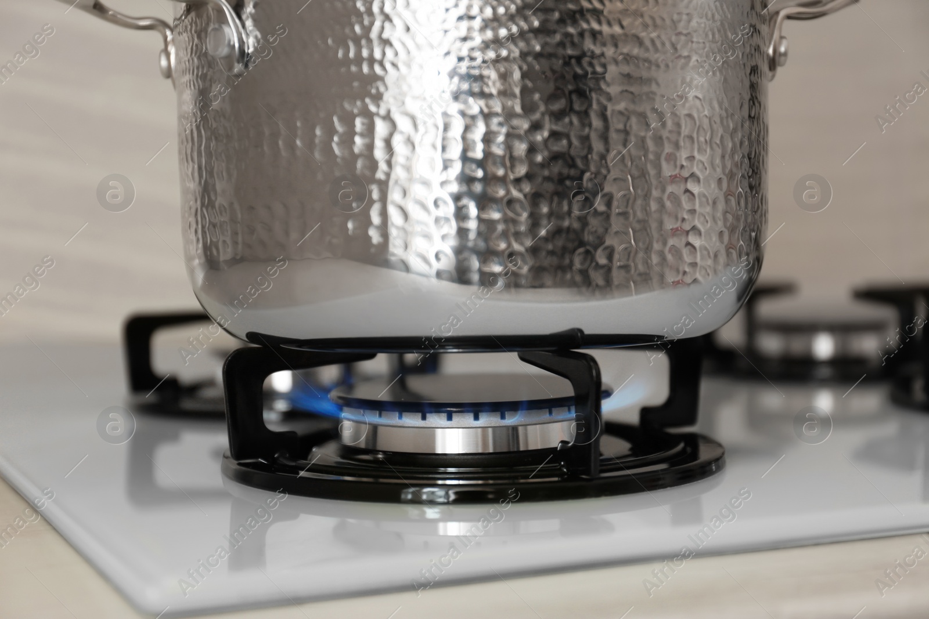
Distance of the gas burner located at (468, 433) from the lens, in centimeters? No need to be exact. Don't use digits.

Forty-three centimetres.

Where along the depth axis is the spot at (277, 262), counting from the camera, in centimeters? No need to be exact. Don't use digits.

Forty-three centimetres.

What's the distance from my viewpoint to the spot at (458, 56), in centimeters? No need to be exact. Don't use digits.

Forty centimetres.

Quick one: depth of the spot at (456, 259), in centimeters? No need to be exact. Don't use digits.

Forty-one centimetres.

Let me know the depth of the spot at (511, 36). Give it in centimeters. No need to be exact. Don't use digits.

Forty-one centimetres.

I want to know how far the gas burner located at (468, 433) is from the spot at (458, 56). Give it in centimeters. No need to be exact. Don't use digits.

Thirteen centimetres.

